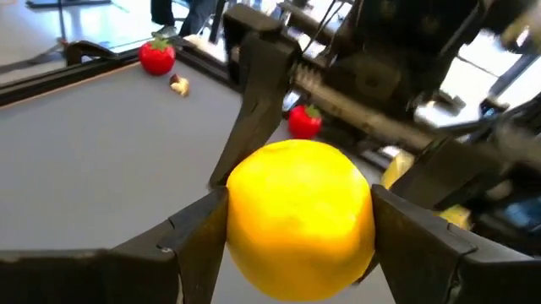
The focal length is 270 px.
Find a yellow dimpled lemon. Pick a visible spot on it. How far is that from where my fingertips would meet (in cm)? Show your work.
Where the fingertips would meet: at (298, 202), depth ~ 11.0 cm
Yellow dimpled lemon: at (301, 229), depth ~ 8.6 cm
Ahead = object depth - fingertip depth = 8.6 - 11.0 = -2.4 cm
Right of the fingertips ~ -0.1 cm
Down from the fingertips ~ 0.4 cm
Distance = sqrt(ahead**2 + right**2 + down**2) = sqrt((-2.4)**2 + (-0.1)**2 + 0.4**2) = 2.4 cm
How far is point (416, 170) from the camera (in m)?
0.141
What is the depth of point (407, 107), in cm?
14.3
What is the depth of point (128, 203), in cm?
33.4
